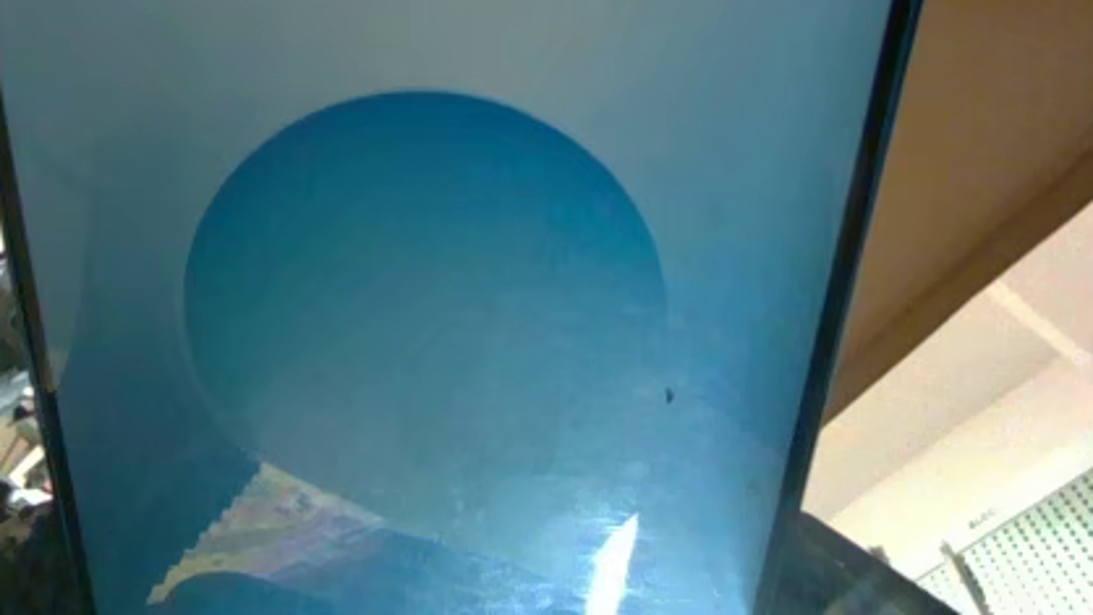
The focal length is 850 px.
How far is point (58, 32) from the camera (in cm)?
6.5
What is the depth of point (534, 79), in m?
0.07
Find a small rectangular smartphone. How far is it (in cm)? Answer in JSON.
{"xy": [437, 40], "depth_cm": 6.5}
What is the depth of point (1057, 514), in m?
2.95
